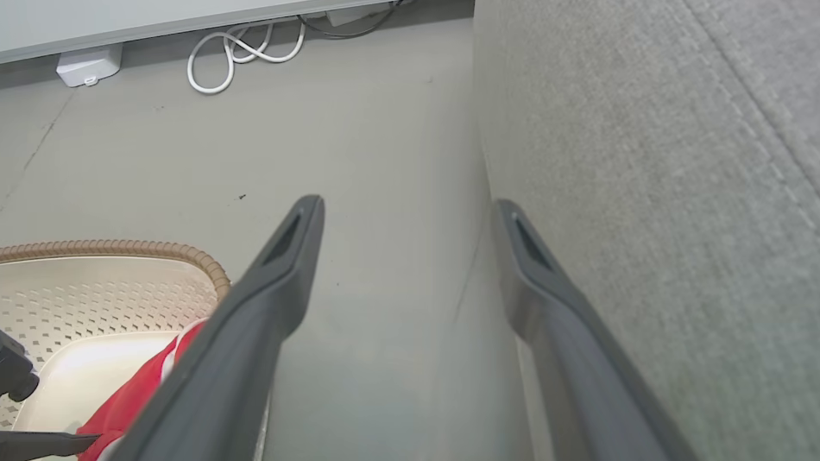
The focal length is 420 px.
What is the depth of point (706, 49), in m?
0.120
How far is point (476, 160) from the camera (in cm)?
52.2
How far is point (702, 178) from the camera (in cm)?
11.0
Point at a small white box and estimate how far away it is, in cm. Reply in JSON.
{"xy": [91, 66], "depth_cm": 68.5}
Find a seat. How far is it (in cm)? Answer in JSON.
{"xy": [724, 141], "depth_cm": 10.8}
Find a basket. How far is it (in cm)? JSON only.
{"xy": [59, 251], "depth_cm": 31.6}
